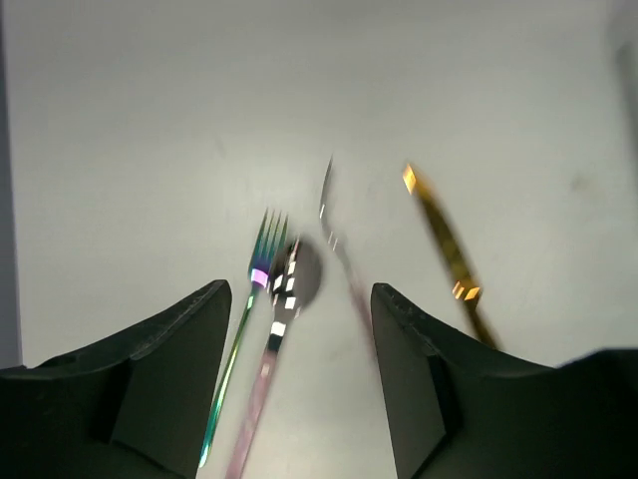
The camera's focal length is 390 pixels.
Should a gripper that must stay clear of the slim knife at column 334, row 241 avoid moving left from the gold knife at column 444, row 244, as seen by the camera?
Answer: Yes.
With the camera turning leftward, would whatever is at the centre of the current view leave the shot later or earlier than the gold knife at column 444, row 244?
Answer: Later.
